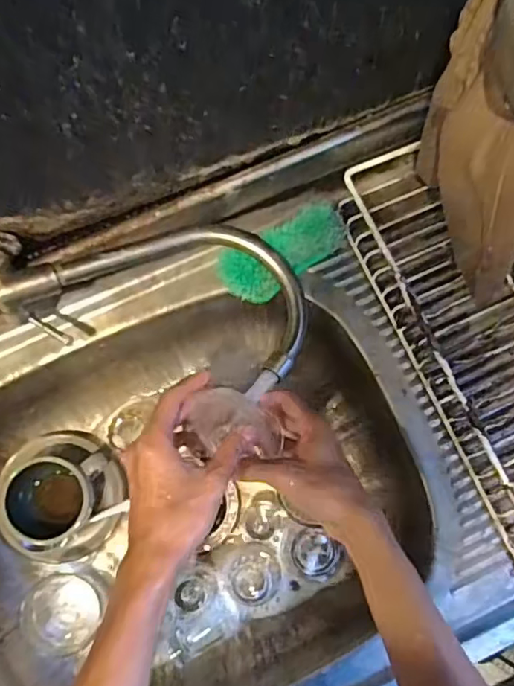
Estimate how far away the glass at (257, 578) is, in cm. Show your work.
Edge pixels: (254, 543), (254, 605)
Actual size ≈ 6.9 cm
Size in pixels = 605 − 543 = 62 px
Focal length ≈ 570 px
Distance = focal length × actual size / size in pixels = 570 × 6.9 / 62 = 63.4 cm
